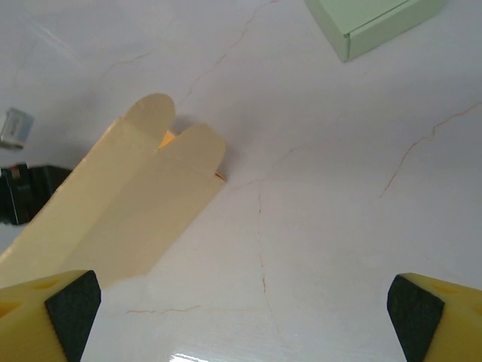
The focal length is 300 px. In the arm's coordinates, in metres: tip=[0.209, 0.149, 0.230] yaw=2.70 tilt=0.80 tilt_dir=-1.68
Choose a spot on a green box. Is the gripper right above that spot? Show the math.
Green box: at (355, 26)
Going straight down, the gripper lands at: (312, 272)
Error right in the image ≈ 0.063 m
Error up in the image ≈ 0.239 m
Image right, in the arm's axes = (cos(yaw), sin(yaw)) = (cos(2.70), sin(2.70)) = (-0.904, 0.427)
Image up, in the arm's axes = (-sin(yaw), cos(yaw)) = (-0.427, -0.904)
Move = error right × image right + error up × image up = 0.063 × (-0.904, 0.427) + 0.239 × (-0.427, -0.904) = (-0.159, -0.189) m
New position = tip + move = (0.209, 0.149) + (-0.159, -0.189) = (0.050, -0.040) m
Length of the move = √((-0.159)² + (-0.189)²) = 0.247 m
Lined up (within 0.02 m)? 0.247 ≥ 0.02, so no
